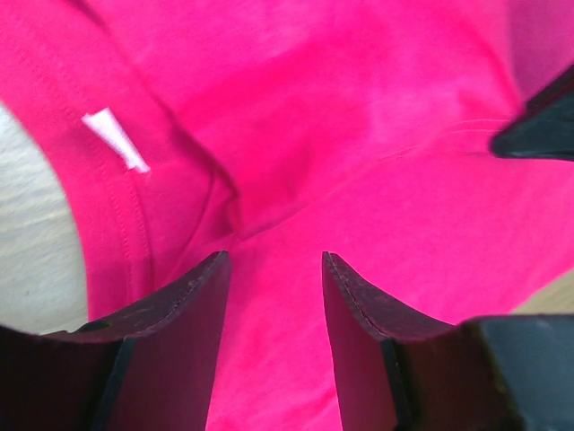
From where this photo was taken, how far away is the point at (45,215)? 0.146 m.
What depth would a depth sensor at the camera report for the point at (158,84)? Looks like 0.143 m.
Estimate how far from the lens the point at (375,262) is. Its depth is about 0.220 m.
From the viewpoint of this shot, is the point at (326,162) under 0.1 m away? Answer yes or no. no
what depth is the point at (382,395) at The point at (382,395) sits about 0.067 m away.
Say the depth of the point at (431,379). Roughly 0.050 m.
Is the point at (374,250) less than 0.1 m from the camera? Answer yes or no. no
